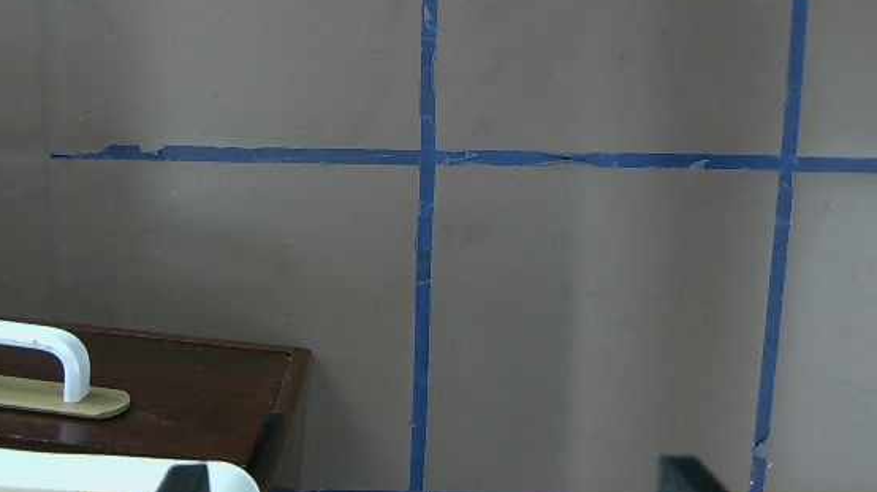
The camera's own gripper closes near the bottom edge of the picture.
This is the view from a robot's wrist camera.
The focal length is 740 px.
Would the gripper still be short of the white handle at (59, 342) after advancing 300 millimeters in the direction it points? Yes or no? no
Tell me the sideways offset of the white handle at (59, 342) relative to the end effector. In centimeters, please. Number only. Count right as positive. -15.4
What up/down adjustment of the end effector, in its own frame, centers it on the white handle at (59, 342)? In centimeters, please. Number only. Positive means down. 2.0
